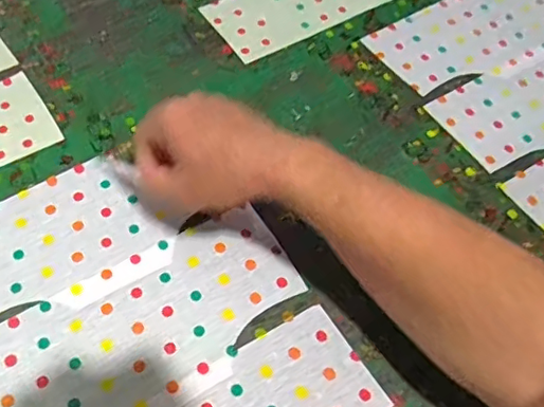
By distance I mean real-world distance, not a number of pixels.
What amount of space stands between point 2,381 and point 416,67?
539 mm

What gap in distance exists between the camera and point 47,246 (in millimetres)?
513

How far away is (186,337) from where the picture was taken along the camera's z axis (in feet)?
1.60

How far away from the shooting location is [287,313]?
0.51 meters

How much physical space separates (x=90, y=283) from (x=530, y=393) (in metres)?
0.34

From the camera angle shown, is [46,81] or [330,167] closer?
[330,167]

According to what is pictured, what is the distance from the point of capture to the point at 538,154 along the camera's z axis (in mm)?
650

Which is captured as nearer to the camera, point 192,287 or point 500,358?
point 500,358

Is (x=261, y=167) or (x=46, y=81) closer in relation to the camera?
(x=261, y=167)

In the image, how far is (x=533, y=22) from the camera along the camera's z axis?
771 mm

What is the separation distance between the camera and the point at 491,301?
38.1 cm

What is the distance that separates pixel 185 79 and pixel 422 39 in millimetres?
293

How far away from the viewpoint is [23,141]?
57.1 cm

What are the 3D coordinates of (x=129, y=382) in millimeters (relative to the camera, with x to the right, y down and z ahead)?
(-113, 141, 461)

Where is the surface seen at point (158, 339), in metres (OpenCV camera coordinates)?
(-0.095, 0.112, 0.483)

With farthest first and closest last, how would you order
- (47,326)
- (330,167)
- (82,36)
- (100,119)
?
(82,36) > (100,119) > (47,326) > (330,167)

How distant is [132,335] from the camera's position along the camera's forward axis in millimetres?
482

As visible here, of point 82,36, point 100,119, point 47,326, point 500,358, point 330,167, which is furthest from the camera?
point 82,36

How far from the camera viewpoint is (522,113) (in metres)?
0.69

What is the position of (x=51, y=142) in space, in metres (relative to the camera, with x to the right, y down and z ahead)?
(-0.222, -0.061, 0.578)

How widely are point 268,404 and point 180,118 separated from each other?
0.23 m

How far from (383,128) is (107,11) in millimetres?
349

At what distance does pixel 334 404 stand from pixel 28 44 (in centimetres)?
49.6
